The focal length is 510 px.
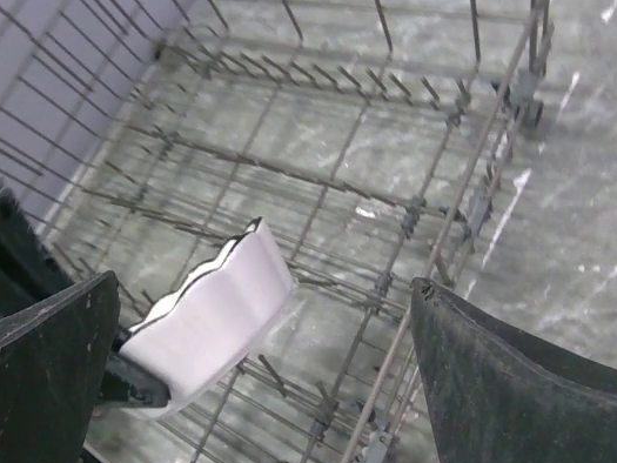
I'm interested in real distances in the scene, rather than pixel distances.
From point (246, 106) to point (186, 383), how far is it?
43.9cm

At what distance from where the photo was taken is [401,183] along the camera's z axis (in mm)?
506

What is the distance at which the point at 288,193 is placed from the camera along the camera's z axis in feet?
1.793

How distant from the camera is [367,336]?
45.7 centimetres

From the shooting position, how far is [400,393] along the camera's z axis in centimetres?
42.6

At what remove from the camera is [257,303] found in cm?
26.0

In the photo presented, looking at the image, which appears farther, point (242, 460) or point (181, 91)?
point (181, 91)

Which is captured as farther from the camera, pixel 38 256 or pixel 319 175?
pixel 319 175

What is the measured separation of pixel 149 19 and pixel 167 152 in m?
0.206

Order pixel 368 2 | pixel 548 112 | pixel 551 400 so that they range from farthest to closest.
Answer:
1. pixel 368 2
2. pixel 548 112
3. pixel 551 400

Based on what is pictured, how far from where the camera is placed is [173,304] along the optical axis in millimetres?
235

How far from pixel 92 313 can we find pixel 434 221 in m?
0.393

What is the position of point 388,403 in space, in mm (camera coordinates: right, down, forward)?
(63, 138, 416)

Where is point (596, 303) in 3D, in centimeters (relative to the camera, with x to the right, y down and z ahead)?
(22.3, 5.6, 40.7)

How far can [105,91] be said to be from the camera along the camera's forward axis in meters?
0.683

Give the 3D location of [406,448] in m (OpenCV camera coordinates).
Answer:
(0.077, 0.172, 0.412)

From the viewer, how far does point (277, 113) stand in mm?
597

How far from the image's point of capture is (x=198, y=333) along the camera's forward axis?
0.790 feet

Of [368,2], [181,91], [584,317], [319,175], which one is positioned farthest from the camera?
[181,91]

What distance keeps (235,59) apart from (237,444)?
0.464 m

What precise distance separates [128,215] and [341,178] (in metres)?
0.271

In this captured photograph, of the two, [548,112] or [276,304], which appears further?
[548,112]

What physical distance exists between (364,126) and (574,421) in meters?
0.500
